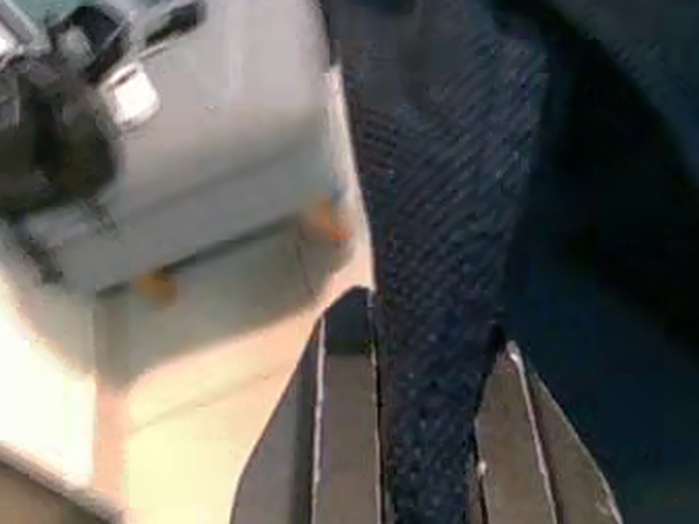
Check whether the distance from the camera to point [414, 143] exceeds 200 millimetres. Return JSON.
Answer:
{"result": false}
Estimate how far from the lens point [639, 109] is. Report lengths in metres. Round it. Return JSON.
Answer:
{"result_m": 0.09}
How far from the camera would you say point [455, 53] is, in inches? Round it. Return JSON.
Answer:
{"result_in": 3}
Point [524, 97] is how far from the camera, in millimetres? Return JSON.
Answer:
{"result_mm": 75}
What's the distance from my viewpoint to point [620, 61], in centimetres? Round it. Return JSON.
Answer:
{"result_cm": 8}
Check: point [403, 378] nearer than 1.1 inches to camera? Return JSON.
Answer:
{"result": false}
